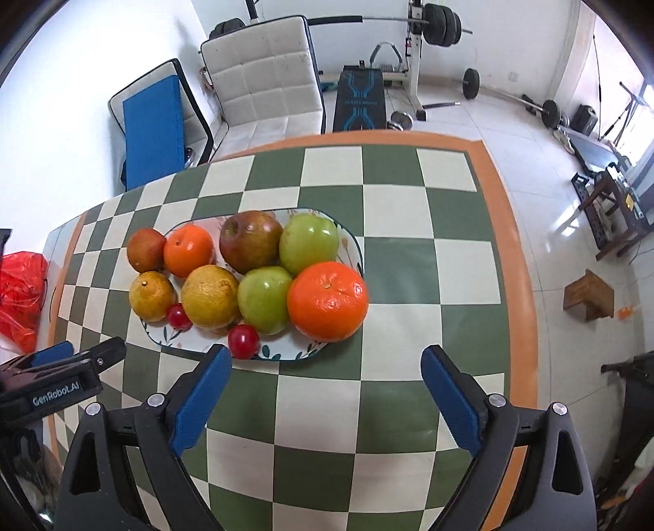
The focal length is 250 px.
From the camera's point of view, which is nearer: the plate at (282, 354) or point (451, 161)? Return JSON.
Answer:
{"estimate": "plate at (282, 354)"}
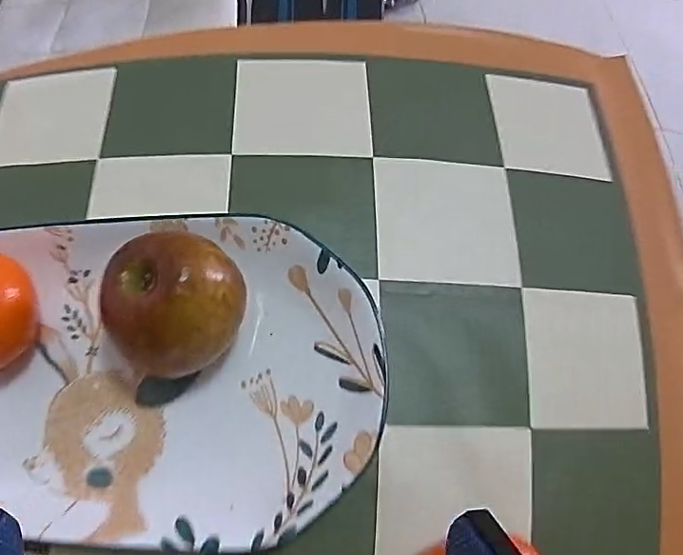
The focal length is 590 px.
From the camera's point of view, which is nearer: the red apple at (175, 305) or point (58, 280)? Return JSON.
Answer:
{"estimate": "red apple at (175, 305)"}
